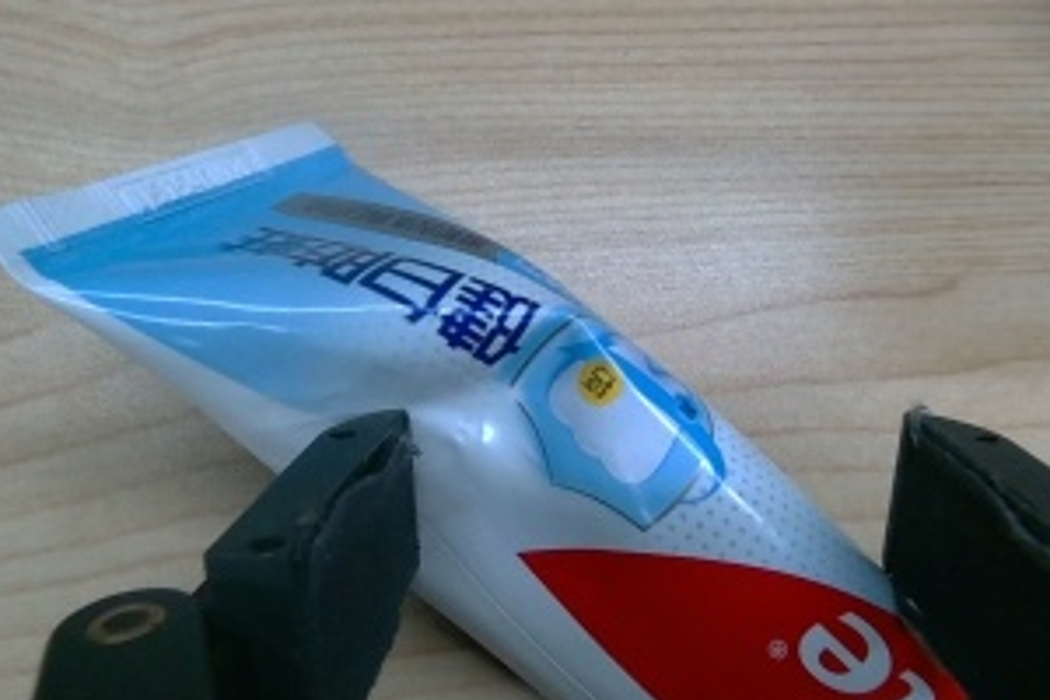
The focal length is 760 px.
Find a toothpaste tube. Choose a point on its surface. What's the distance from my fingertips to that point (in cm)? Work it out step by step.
Where the fingertips would meet: at (646, 471), depth ~ 11.4 cm
Toothpaste tube: at (635, 558), depth ~ 9.5 cm
Ahead = object depth - fingertip depth = 9.5 - 11.4 = -1.9 cm
Right of the fingertips ~ -0.3 cm
Down from the fingertips ~ 1.0 cm
Straight-line distance = sqrt(ahead**2 + right**2 + down**2) = sqrt((-1.9)**2 + (-0.3)**2 + 1.0**2) = 2.2 cm
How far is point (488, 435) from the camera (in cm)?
9.4
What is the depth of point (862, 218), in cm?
14.2
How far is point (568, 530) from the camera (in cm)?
9.7
